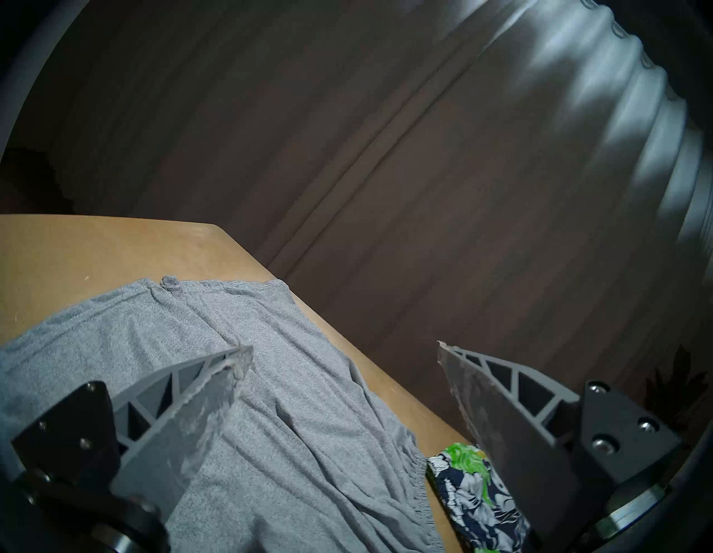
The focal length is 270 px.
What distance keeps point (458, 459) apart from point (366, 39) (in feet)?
4.41

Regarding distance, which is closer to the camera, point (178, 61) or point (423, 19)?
point (423, 19)

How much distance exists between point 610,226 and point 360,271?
105.9 cm

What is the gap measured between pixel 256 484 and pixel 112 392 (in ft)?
0.39

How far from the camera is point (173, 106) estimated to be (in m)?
1.03

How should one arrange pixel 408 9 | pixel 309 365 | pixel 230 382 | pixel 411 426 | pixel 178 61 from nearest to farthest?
1. pixel 230 382
2. pixel 309 365
3. pixel 411 426
4. pixel 408 9
5. pixel 178 61

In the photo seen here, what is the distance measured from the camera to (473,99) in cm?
96.0

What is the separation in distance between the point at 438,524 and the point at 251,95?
52.91 inches

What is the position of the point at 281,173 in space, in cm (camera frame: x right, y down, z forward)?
(-27.3, -39.4, 103.5)

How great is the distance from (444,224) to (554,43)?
40.06 inches

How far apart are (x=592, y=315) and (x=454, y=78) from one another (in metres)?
1.11

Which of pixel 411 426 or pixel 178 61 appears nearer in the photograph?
pixel 411 426

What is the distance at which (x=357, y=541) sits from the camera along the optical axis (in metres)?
0.18

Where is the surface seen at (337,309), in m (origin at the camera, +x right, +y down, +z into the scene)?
(-0.054, 0.141, 1.093)

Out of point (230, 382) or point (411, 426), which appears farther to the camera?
point (411, 426)

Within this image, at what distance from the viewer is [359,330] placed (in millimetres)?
1096

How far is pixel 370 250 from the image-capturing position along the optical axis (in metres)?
1.05

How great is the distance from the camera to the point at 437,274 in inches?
41.07

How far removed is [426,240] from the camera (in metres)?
1.03

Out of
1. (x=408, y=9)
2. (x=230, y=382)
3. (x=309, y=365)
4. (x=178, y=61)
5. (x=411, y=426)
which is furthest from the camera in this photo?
(x=178, y=61)

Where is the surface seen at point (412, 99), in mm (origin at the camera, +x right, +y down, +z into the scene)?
(234, -666, 971)

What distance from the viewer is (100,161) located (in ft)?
3.55

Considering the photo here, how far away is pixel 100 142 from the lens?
107.5 centimetres
